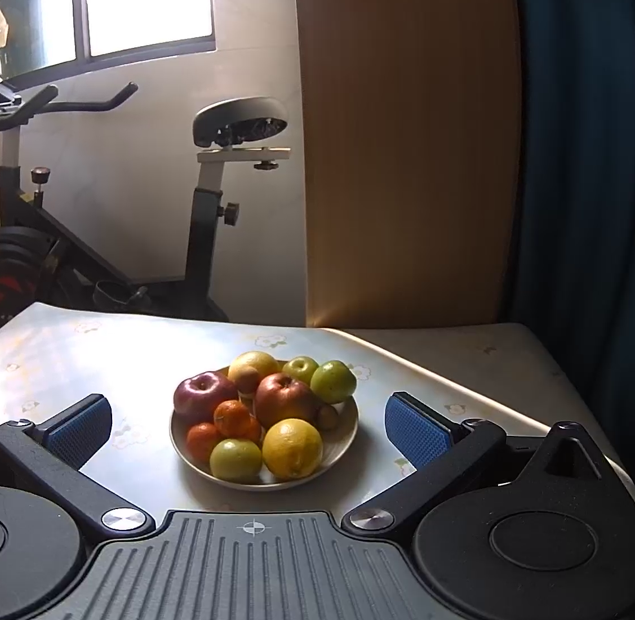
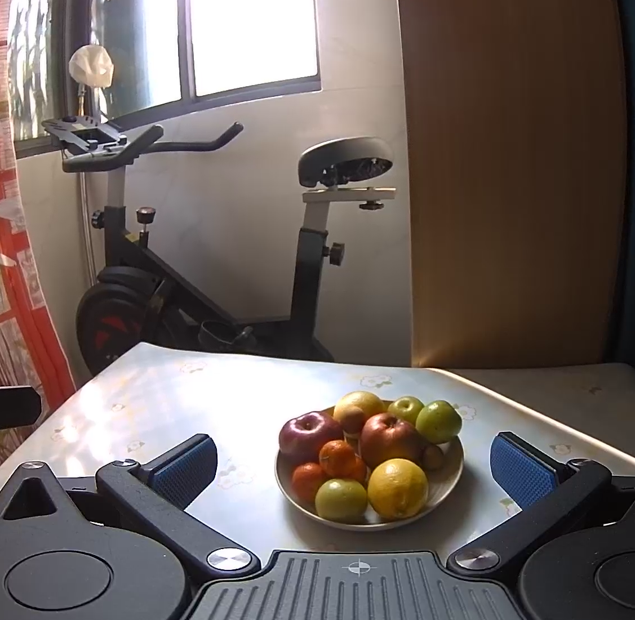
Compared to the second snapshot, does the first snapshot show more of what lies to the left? no
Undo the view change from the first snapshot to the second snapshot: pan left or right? right
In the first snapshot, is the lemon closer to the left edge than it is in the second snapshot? yes
